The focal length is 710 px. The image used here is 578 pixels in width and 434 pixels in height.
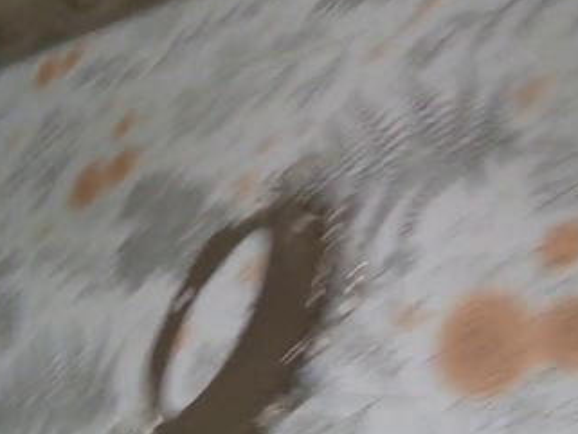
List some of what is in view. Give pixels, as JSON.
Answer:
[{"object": "keyring", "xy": [279, 314]}]

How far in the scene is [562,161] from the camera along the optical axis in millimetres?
299

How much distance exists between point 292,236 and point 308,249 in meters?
0.016

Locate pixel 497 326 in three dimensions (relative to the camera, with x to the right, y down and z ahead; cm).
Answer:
(8.9, 4.7, 29.2)

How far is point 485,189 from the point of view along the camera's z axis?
0.321 meters

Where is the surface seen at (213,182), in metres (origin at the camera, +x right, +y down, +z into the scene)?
(-0.047, -0.022, 0.461)

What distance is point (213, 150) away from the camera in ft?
1.554

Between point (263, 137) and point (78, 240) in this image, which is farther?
point (78, 240)

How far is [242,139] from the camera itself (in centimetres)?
45.7

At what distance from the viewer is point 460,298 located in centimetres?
31.0

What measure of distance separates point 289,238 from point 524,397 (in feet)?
0.547

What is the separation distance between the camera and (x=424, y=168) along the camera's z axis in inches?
13.80

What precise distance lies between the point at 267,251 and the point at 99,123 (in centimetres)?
24.9

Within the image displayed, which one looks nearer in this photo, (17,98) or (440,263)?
(440,263)

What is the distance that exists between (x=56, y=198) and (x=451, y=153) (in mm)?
360

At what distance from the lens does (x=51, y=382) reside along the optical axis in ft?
1.639

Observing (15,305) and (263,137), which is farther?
(15,305)

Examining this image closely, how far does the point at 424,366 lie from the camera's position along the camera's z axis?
31.0cm
